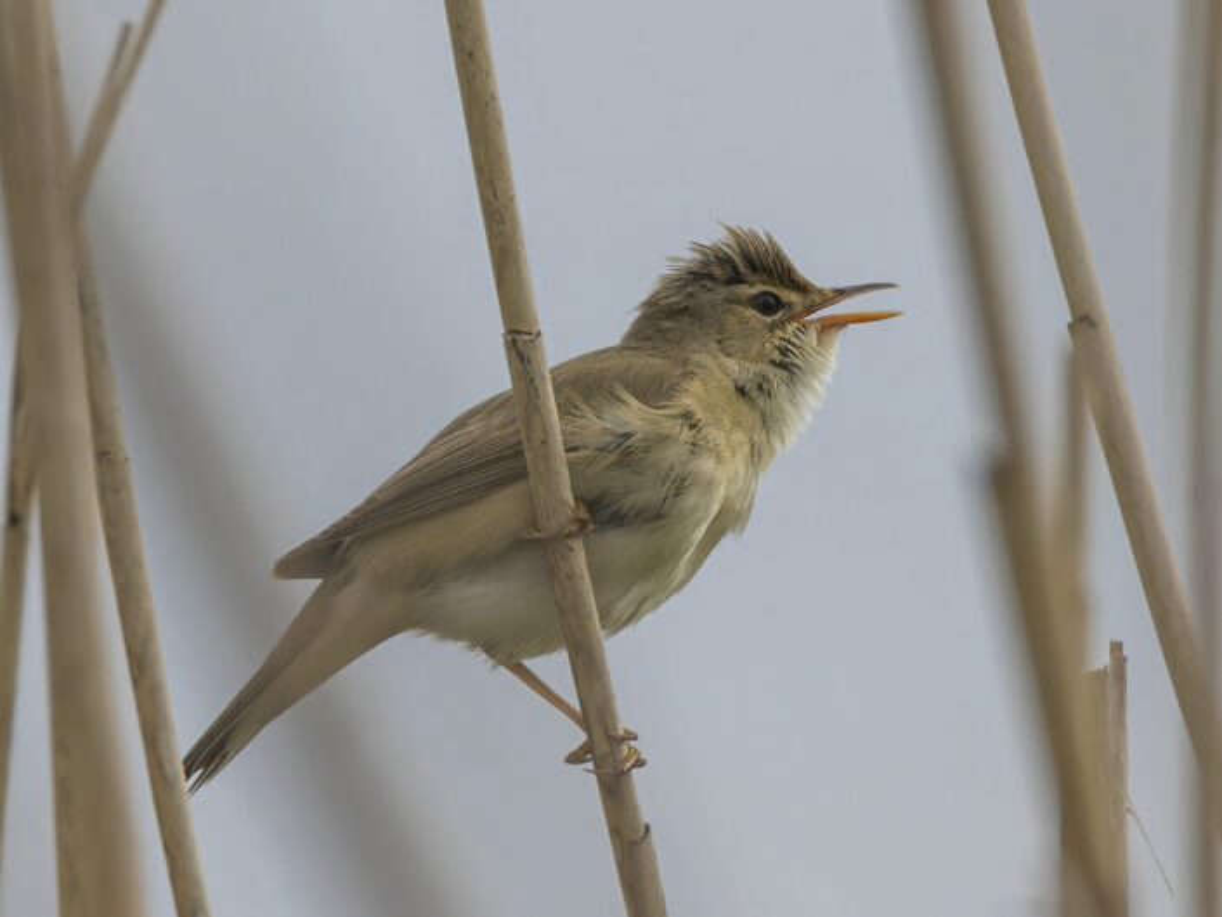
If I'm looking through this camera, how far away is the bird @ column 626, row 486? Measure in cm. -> Roughly 29.0 cm.
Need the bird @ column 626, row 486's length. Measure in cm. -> Roughly 12.4 cm.
